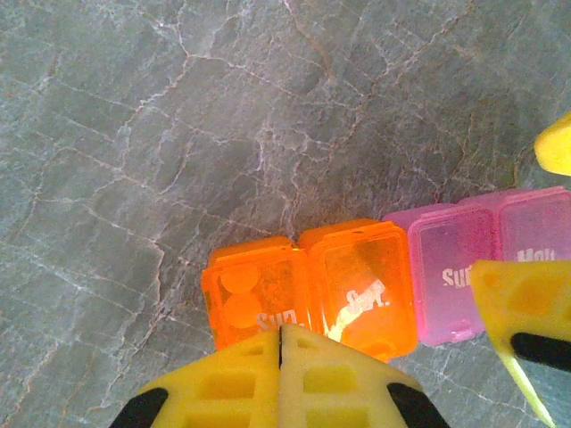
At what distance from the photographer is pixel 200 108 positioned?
106 millimetres

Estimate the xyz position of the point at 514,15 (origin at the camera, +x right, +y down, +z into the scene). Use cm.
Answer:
(8.1, -6.9, 12.1)

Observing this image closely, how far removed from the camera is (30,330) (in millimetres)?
104

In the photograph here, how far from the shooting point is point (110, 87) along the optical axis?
0.101 metres

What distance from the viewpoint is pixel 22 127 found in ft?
0.320

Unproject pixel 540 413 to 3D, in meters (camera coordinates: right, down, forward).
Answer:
(0.060, 0.046, 0.081)

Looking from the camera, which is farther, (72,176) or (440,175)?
(440,175)

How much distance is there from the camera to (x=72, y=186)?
102 millimetres

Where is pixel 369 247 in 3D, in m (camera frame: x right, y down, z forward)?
(0.024, 0.009, 0.097)

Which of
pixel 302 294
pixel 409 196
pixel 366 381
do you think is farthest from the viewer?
pixel 409 196

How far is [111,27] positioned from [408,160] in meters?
0.100

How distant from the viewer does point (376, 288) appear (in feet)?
0.323

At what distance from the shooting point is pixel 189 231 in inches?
4.30

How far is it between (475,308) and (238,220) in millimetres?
77

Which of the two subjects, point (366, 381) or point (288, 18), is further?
point (288, 18)

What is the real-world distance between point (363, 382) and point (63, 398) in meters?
0.097

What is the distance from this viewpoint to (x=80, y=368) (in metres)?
0.108

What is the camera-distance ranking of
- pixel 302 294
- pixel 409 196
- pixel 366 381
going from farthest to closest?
pixel 409 196, pixel 302 294, pixel 366 381

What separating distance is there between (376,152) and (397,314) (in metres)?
0.052

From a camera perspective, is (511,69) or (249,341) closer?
(249,341)

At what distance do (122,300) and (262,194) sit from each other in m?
0.054

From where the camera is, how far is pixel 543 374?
0.216 ft

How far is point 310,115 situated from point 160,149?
48 mm
